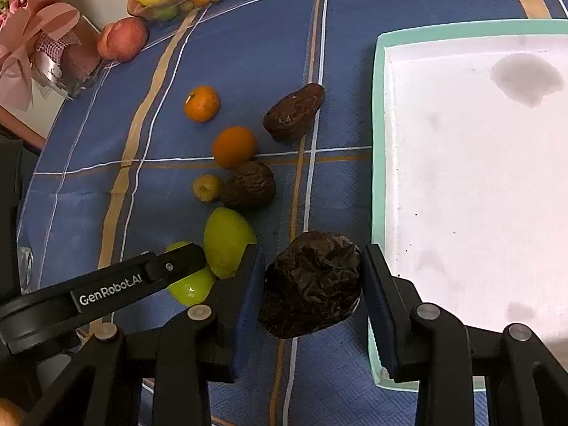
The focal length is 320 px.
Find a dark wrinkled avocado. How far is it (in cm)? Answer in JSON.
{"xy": [289, 119], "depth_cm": 22.6}
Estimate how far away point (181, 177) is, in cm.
27.8
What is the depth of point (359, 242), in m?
0.192
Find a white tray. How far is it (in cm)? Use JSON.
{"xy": [548, 184], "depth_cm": 15.5}
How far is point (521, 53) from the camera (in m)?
0.195
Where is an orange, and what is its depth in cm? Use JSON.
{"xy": [234, 145], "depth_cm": 23.2}
